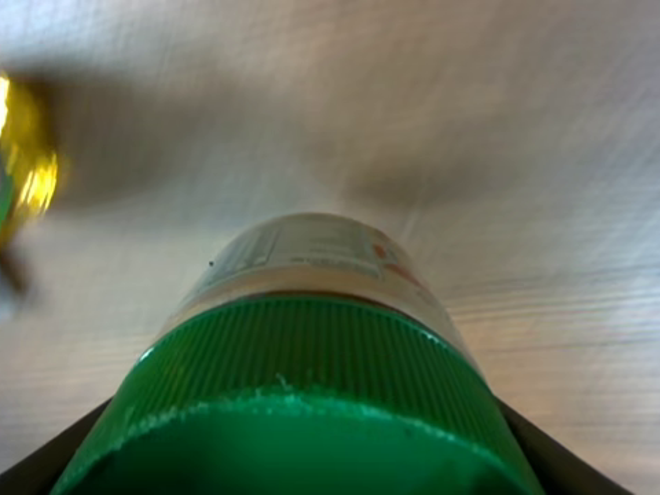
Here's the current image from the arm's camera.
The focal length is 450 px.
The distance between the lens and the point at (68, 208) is 18.3 centimeters.
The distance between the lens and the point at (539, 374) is 19.3 centimeters.
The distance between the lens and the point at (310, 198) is 16.8 centimeters.
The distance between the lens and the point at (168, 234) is 18.3 centimeters.
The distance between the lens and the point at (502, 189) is 15.8 centimeters.
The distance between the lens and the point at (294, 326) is 6.4 centimeters.
